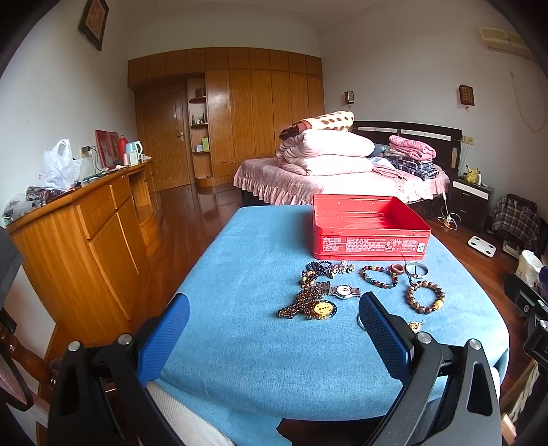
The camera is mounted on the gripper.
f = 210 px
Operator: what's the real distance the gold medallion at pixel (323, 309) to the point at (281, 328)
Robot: approximately 0.064 meters
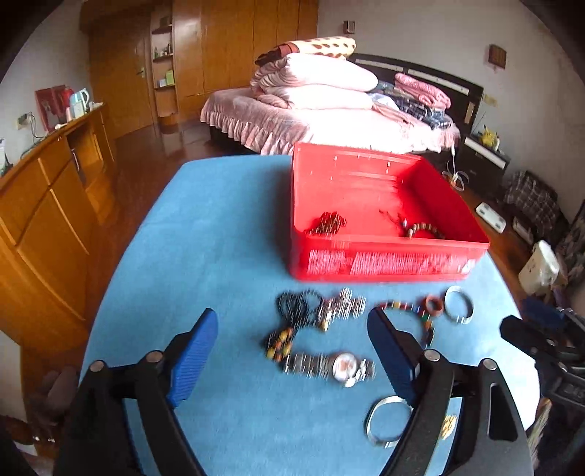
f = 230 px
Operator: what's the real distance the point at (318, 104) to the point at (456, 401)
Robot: approximately 1.246 meters
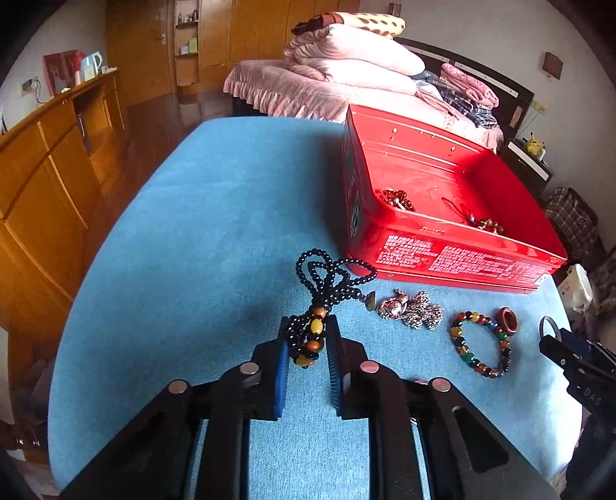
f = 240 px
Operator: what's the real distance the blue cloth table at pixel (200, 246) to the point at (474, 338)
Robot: approximately 0.237 meters
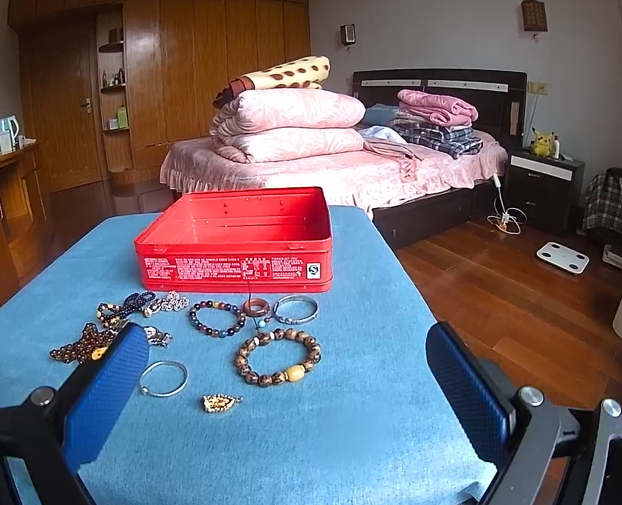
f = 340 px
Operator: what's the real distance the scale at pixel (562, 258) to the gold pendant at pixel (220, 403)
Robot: approximately 1.861 meters
